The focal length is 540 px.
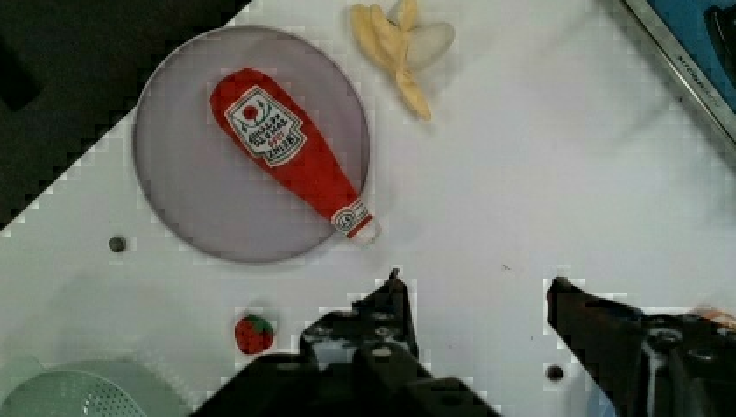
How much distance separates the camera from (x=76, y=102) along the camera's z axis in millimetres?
1339

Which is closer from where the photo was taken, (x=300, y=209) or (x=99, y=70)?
(x=300, y=209)

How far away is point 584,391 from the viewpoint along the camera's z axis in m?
0.57

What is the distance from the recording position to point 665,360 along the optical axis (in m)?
0.12

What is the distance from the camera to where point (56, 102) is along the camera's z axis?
133.6 cm

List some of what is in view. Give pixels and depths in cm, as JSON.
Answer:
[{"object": "pale lilac-grey plate", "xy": [190, 183], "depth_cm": 56.1}, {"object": "white table", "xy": [523, 174], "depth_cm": 57.9}, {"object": "ketchup", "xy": [295, 156], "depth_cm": 52.6}]

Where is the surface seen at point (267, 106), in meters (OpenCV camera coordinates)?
(-0.097, -0.099, 0.523)

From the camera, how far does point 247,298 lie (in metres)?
0.58

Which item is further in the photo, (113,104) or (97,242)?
(113,104)

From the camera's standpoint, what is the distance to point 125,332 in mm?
571

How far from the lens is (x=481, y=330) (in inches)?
22.57

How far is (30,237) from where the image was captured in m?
0.56

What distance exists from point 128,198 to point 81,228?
2.22 inches

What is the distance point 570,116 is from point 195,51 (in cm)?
39.9

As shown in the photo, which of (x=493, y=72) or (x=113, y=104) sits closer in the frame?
(x=493, y=72)

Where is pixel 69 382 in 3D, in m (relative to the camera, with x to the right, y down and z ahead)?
(-0.296, 0.173, 0.544)

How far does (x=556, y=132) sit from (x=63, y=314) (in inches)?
21.77

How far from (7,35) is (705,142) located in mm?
1488
